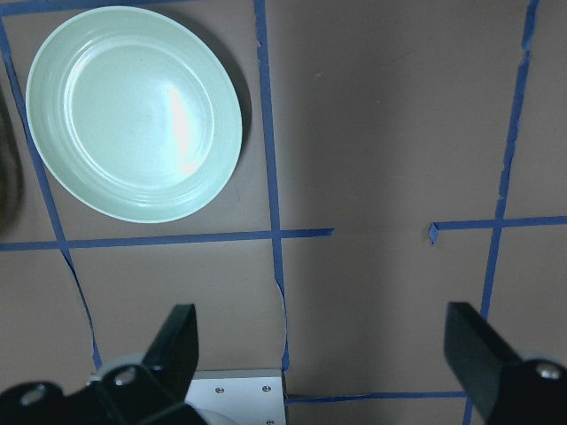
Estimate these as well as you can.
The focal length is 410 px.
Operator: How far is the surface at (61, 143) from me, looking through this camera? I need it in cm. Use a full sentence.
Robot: In camera coordinates, the surface at (61, 143) has a depth of 40.0 centimeters.
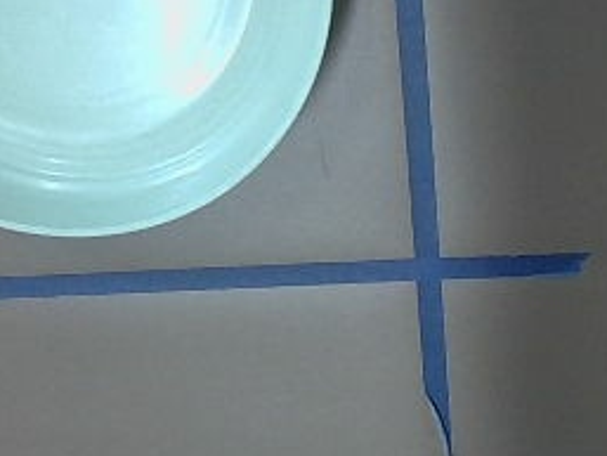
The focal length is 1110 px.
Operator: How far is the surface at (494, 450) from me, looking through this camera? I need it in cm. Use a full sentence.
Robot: In camera coordinates, the surface at (494, 450) has a depth of 46.4 centimeters.
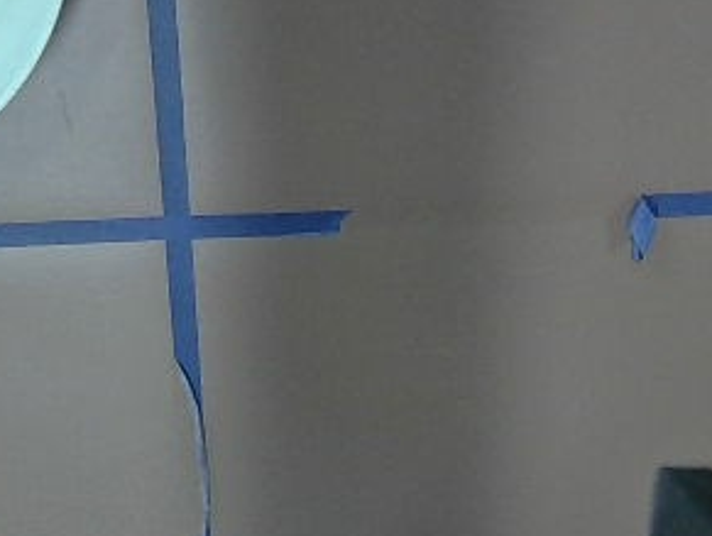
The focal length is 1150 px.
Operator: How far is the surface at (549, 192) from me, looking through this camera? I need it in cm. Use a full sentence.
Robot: In camera coordinates, the surface at (549, 192) has a depth of 42.3 centimeters.
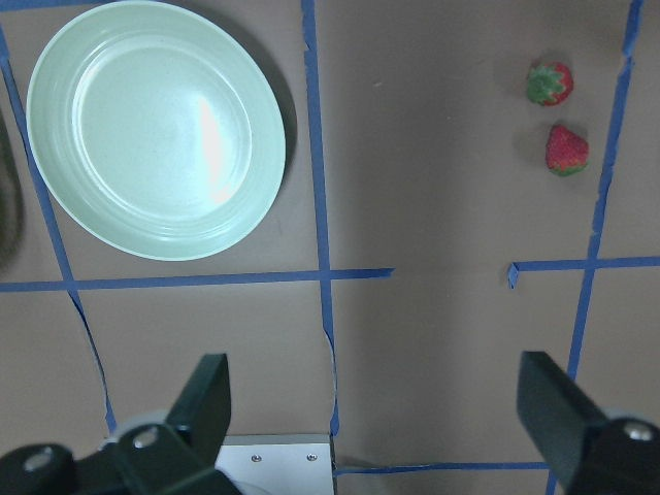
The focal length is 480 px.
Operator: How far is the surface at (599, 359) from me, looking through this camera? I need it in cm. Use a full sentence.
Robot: In camera coordinates, the surface at (599, 359) has a depth of 47.1 centimeters.
